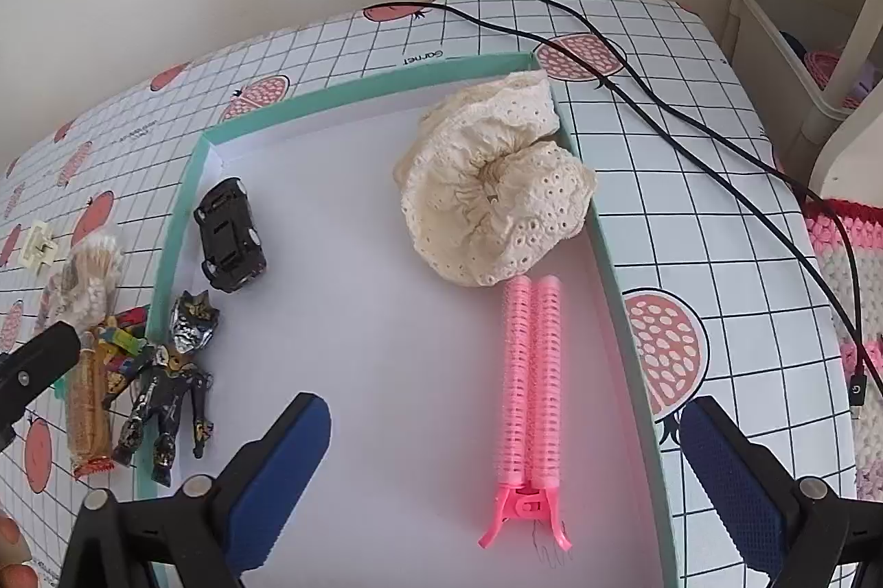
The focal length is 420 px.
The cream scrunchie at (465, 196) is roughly 74 mm across.
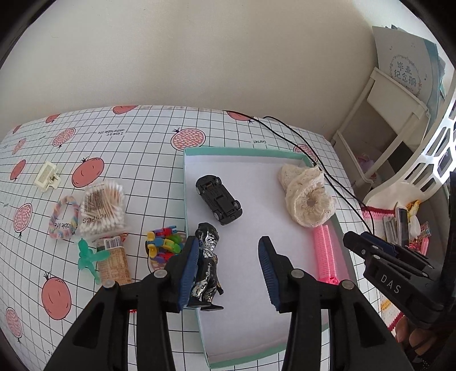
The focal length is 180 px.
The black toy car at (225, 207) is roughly 33 mm across.
